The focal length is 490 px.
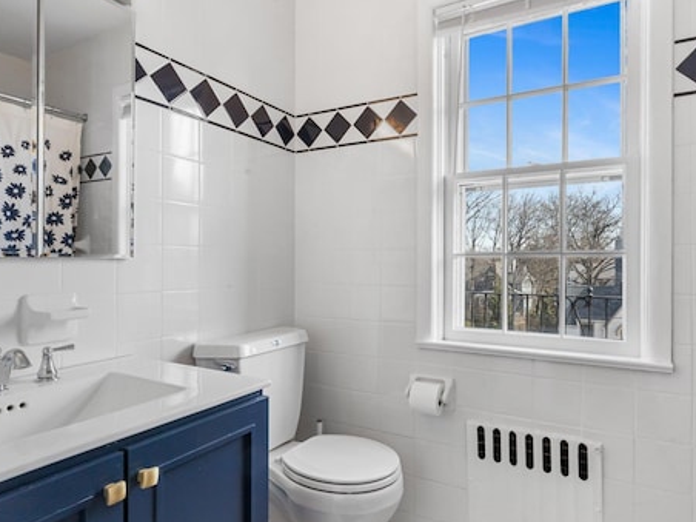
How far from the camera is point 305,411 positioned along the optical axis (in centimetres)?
229

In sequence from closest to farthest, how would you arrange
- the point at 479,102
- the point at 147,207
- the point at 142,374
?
the point at 142,374 → the point at 147,207 → the point at 479,102

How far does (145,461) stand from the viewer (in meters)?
1.02

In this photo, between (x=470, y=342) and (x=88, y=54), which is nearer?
(x=88, y=54)

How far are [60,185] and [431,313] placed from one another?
53.4 inches

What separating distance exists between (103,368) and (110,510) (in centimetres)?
59

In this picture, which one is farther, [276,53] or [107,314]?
[276,53]

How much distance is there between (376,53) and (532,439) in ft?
5.53

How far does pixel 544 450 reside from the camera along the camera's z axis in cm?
173

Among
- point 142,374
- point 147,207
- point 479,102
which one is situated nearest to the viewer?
point 142,374

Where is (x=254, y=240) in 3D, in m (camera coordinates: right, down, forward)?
(-0.39, -0.08, 2.11)

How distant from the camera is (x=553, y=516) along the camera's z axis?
1.71 meters

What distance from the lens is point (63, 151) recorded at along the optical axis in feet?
4.79

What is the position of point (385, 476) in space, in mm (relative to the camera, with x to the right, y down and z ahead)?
(124, 696, 1580)

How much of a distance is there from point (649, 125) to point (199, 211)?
160 cm

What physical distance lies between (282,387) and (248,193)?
0.80 metres

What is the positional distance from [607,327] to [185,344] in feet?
5.00

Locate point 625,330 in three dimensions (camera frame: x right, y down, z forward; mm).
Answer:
(981, 244, 1687)

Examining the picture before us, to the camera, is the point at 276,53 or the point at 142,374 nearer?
the point at 142,374

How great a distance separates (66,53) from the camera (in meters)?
1.45

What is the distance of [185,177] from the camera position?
70.7 inches

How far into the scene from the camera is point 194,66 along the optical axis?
6.03 ft

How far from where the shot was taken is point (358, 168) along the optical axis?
218cm
